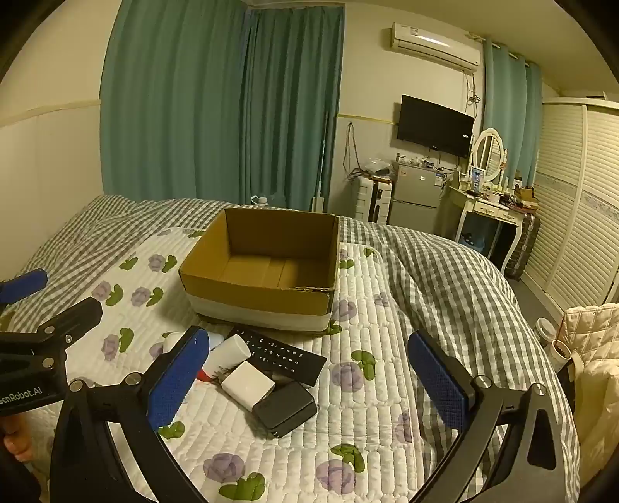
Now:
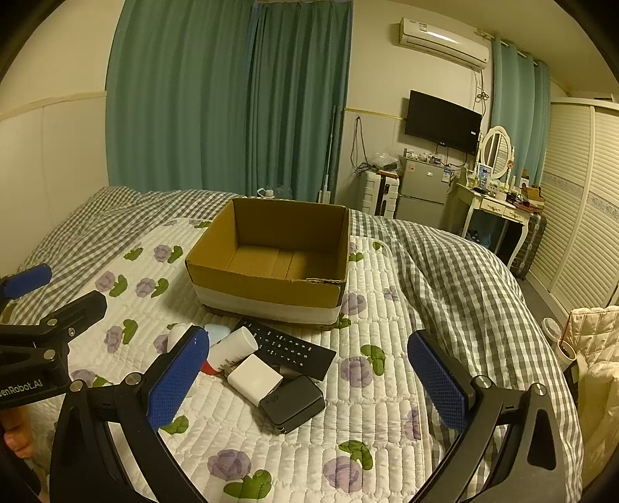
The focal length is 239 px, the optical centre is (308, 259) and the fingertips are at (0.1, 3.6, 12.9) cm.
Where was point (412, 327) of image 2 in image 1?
[402, 332]
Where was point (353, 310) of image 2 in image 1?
[343, 316]
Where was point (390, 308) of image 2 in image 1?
[380, 314]
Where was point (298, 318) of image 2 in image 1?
[289, 325]
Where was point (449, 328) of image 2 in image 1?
[439, 332]
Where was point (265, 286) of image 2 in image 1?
[257, 294]
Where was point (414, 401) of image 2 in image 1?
[405, 404]
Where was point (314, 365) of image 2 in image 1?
[305, 371]
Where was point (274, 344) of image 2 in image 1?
[266, 351]
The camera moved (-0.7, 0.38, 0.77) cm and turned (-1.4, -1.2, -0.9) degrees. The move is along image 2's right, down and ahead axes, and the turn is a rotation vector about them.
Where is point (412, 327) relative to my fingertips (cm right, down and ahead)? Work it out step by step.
Same point in image 1: (402, 332)
Lens distortion: too large to triangulate
Depth by eye ≈ 32.2 cm
Right of the camera ≈ 15.4 cm
Down from the camera ≈ 10.1 cm
From the fingertips = (right, down, depth) - fingertips = (15.4, 10.1, 32.2) - (0.1, 3.6, 12.9) = (15.3, 6.5, 19.3) cm
Between the fingers? no
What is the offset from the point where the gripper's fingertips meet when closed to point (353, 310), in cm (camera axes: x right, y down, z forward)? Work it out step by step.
Same point in image 1: (343, 316)
Lens distortion: small
Corrected for the turn = (343, 316) rotated by (1.4, 1.2, 0.9) degrees = (347, 311)
Shift in x = 347 - 353 = -6 px, too small to triangulate
Depth by eye ≈ 36.7 cm
Right of the camera = (x - centre x) · depth / focal length = (353 - 308) · 36.7 / 239 = 6.9 cm
Down from the camera = (y - centre y) · depth / focal length = (310 - 259) · 36.7 / 239 = 7.8 cm
From the fingertips = (right, down, depth) - fingertips = (6.9, 7.8, 36.7) - (0.1, 3.6, 12.9) = (6.8, 4.2, 23.8) cm
Between the fingers? no
